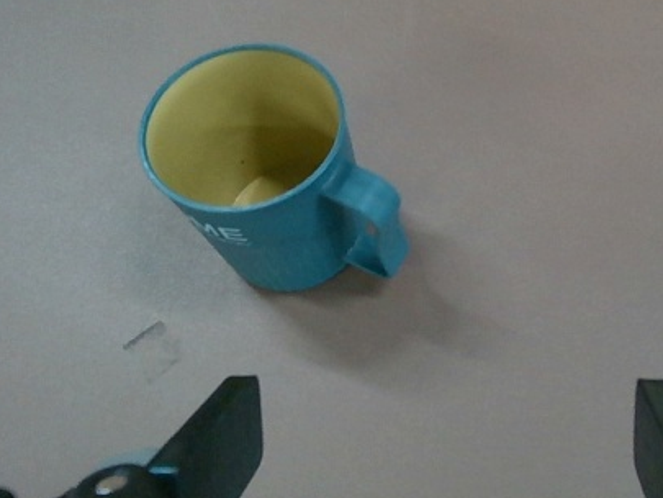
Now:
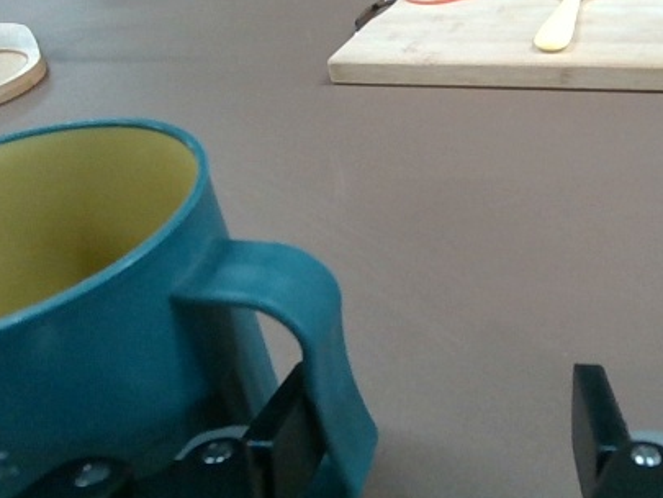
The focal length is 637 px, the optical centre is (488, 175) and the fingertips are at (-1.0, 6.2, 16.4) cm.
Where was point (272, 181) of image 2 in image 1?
[357, 6]
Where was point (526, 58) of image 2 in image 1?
out of view
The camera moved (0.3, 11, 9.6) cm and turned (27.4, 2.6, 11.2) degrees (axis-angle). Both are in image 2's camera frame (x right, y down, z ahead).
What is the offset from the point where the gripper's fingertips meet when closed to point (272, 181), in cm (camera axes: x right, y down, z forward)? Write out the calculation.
In image 1: (357, 6)
Lens distortion: small
With the camera's turn undone = (357, 6) rotated by (-27.4, -2.6, -11.2) degrees = (326, 347)
Shift in y = 347 − 181 = 166 px
Pixels from centre = 347 − 175 = 172 px
Depth = (focal length × move down − pixels from centre × move ahead) ÷ shift = (637 × 11 − 172 × 9.6) ÷ 166 = (7007 − 1651.2) ÷ 166 = 5355.8 ÷ 166 = 32.3 cm
Right of the camera = (x − centre x) × depth ÷ focal length = (272 − 488) × 32.3 ÷ 637 = -11.0 cm
Down from the camera = (y − centre y) × depth ÷ focal length = (181 − 175) × 32.3 ÷ 637 = 0.3 cm
From the fingertips = (right, down, depth) − fingertips = (-11.0, 0.3, 32.3) − (-1.0, 6.2, 16.4) = (-10.0, -5.9, 15.9) cm
Between the fingers? no
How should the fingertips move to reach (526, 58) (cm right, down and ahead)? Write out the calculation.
In image 1: out of view, so can't triangulate
Estimated depth ≈ 38.9 cm
Right of the camera = (x − centre x) × depth ÷ focal length = (526 − 488) × 38.9 ÷ 637 = 2.3 cm
Down from the camera = (y − centre y) × depth ÷ focal length = (58 − 175) × 38.9 ÷ 637 = -7.1 cm
From the fingertips = (right, down, depth) − fingertips = (2.3, -7.1, 38.9) − (-1.0, 6.2, 16.4) = (3.3, -13.3, 22.5) cm
Between the fingers? no
